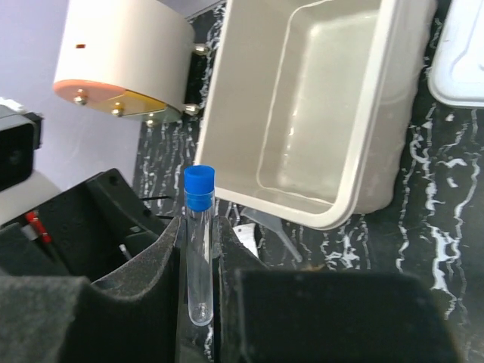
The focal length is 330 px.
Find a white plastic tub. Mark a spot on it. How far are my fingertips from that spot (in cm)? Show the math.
Where the fingertips would meet: at (200, 223), depth: about 14.9 cm
White plastic tub: at (318, 62), depth: about 46.4 cm
Forward = object depth - fingertip depth = 46.4 - 14.9 = 31.5 cm
Right of the fingertips: about 15.1 cm
Down from the fingertips: about -19.2 cm
Distance = sqrt(forward^2 + right^2 + down^2) = sqrt(31.5^2 + 15.1^2 + (-19.2)^2) = 39.9 cm
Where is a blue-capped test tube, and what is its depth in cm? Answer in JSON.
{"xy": [200, 173], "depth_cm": 12.9}
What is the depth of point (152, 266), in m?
0.086
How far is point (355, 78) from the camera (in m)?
0.419
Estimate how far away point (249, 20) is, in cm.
42.1
